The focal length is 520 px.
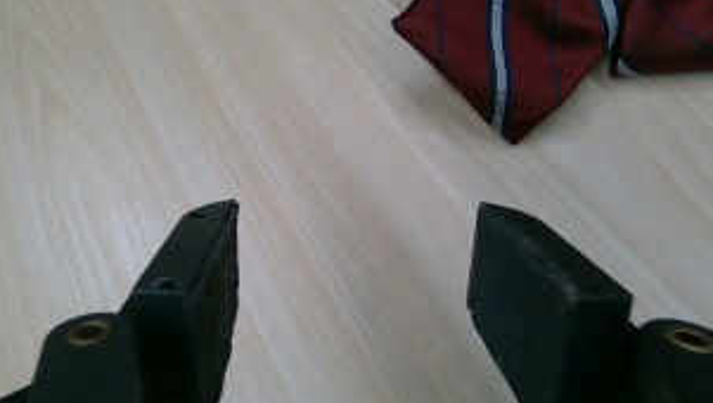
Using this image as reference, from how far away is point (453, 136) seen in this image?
192 mm

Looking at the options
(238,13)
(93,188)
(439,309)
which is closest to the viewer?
(439,309)

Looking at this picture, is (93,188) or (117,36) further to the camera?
(117,36)

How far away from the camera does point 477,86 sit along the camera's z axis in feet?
0.589

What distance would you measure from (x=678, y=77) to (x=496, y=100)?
0.221ft

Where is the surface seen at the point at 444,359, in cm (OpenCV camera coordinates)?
(2.7, 5.0, 16.7)

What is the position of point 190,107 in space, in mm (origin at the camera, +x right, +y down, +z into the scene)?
(-68, -38, 205)

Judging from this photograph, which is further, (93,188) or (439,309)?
(93,188)

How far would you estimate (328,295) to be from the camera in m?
0.177

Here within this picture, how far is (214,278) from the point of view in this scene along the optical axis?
8.2cm

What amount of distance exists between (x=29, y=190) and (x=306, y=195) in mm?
118

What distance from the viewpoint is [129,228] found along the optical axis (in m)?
0.191

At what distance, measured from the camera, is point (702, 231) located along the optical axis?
0.175 meters

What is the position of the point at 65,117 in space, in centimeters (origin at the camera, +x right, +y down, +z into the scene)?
(-12.6, -3.6, 21.0)

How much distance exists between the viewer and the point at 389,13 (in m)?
0.211

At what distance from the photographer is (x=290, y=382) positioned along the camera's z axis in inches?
6.62

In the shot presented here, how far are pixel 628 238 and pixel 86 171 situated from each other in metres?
0.201

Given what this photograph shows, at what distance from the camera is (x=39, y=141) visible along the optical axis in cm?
20.7

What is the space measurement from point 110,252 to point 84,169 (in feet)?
0.129

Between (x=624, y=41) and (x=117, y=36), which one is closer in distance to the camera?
(x=624, y=41)

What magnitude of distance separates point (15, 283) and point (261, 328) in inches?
4.02

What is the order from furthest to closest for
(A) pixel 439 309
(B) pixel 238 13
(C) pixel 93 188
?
(B) pixel 238 13, (C) pixel 93 188, (A) pixel 439 309

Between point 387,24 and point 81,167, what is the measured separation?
13.8cm
